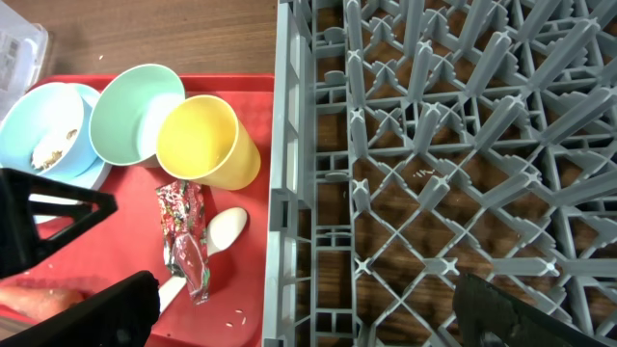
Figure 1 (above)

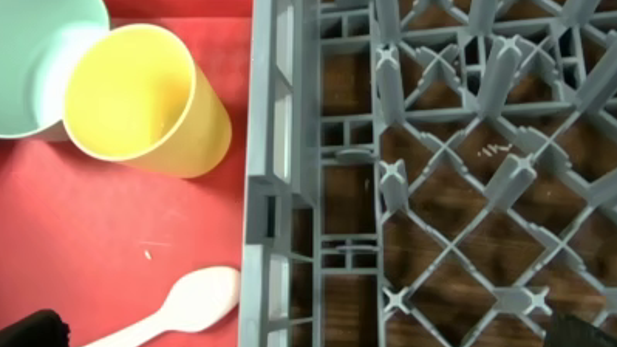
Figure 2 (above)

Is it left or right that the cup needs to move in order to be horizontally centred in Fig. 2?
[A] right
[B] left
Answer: A
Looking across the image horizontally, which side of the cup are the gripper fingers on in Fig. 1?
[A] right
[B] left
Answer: A
